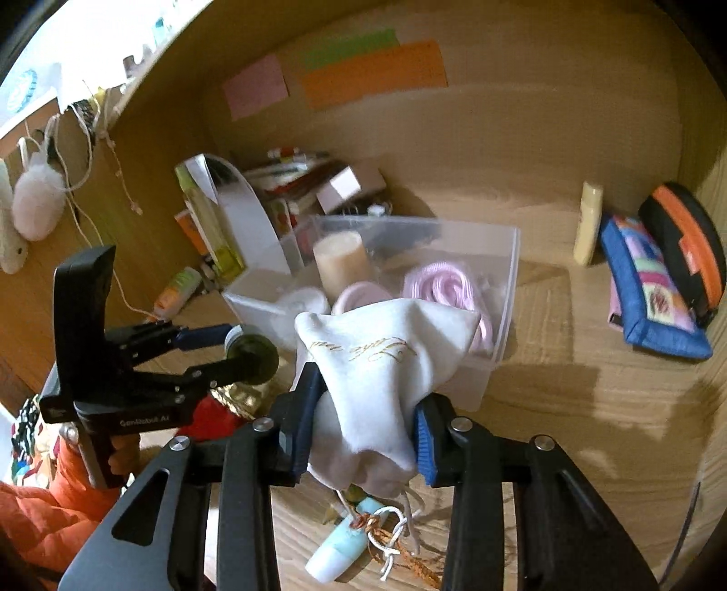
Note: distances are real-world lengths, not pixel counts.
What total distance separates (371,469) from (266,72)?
1.656ft

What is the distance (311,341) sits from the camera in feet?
0.379

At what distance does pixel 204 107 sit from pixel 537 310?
2.158 feet

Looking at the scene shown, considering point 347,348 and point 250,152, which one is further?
point 250,152

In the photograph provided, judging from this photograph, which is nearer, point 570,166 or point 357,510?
point 357,510

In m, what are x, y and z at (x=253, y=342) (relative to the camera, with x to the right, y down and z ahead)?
(-0.078, 0.029, 0.194)

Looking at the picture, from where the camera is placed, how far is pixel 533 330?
22.7 cm

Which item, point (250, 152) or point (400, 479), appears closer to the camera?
point (400, 479)

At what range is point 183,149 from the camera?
15.71 inches

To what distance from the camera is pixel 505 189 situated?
11.97 inches

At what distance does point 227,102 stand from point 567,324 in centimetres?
61.4

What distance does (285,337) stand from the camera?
26.3cm

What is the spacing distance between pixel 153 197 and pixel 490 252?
1.727ft

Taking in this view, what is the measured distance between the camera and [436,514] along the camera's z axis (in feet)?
0.457

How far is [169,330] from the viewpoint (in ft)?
0.653

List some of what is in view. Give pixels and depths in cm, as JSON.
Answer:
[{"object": "white pouch", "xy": [377, 364], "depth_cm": 9.6}]

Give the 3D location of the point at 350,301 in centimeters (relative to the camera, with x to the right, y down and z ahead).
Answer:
(-0.8, 0.0, 23.2)

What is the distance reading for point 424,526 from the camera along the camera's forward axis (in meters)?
0.135
